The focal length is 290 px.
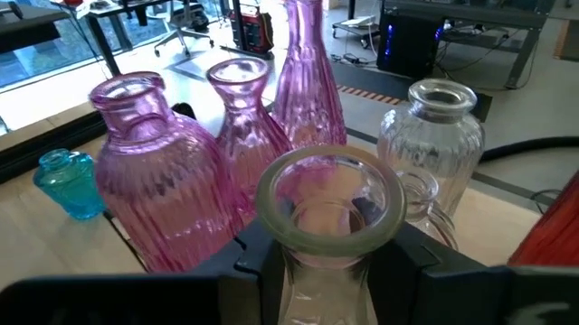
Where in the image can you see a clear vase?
(327, 212)

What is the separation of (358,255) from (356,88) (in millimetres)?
2543

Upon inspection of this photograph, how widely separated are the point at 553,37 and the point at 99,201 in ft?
14.499

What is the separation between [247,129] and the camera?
0.579 feet

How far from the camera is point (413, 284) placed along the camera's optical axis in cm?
6.2

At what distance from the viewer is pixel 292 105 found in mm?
220

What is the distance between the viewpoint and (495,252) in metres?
0.195

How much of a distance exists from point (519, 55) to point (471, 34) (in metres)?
0.498

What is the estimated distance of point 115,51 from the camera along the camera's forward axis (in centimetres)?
333.9

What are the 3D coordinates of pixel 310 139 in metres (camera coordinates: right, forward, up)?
(0.012, 0.225, 0.018)

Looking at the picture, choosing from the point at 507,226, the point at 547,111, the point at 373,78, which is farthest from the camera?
the point at 373,78

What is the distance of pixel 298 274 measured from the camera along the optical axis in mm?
86

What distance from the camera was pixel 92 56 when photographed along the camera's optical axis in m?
3.213

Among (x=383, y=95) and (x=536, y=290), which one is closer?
(x=536, y=290)

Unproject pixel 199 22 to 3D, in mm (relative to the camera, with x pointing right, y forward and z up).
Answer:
(-1126, 3416, 1652)

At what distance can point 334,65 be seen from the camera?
9.479ft

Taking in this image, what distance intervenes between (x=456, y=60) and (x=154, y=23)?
3330 millimetres

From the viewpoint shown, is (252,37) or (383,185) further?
(252,37)
